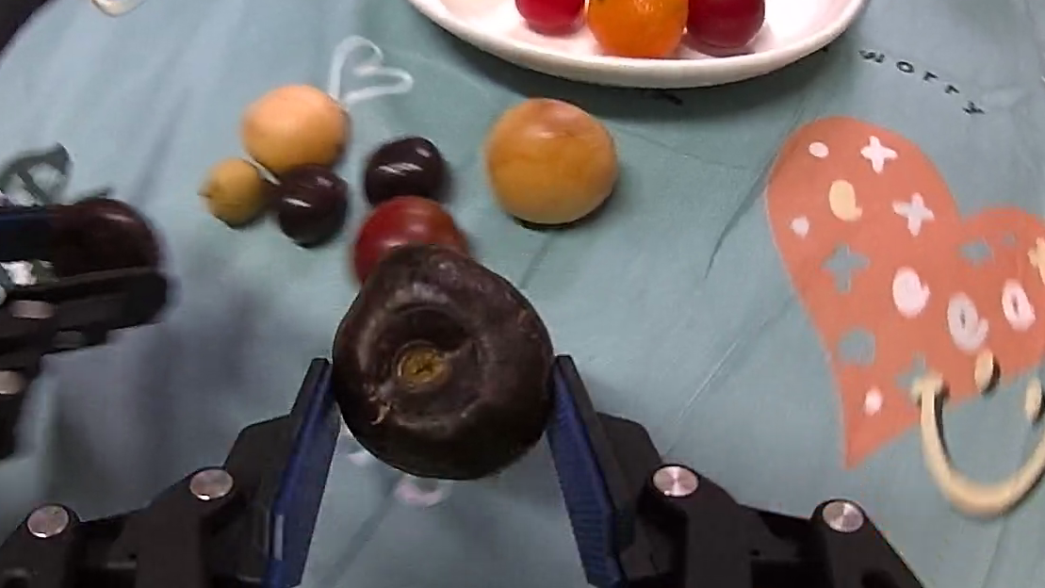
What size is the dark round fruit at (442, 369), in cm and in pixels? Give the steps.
Real size ~ 4.7 cm
Endpoints: (349, 309), (542, 434)
Size in the image = sqrt((542 - 349)**2 + (434 - 309)**2) = 230 px
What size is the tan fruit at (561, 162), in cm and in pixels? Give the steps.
Real size ~ 4.4 cm
Endpoints: (485, 162), (616, 162)
Size in the image = 616 - 485 = 131 px
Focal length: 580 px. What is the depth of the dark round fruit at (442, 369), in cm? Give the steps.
Depth = focal length * real size / size in the image = 580 * 4.7 / 230 = 11.9 cm
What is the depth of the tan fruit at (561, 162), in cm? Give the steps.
Depth = focal length * real size / size in the image = 580 * 4.4 / 131 = 19.5 cm
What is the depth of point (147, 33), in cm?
34.4
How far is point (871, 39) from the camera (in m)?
0.22
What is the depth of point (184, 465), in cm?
18.3
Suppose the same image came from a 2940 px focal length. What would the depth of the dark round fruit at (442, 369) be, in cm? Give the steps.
Depth = focal length * real size / size in the image = 2940 * 4.7 / 230 = 60.1 cm
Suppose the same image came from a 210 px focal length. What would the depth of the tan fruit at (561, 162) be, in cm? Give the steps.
Depth = focal length * real size / size in the image = 210 * 4.4 / 131 = 7.1 cm
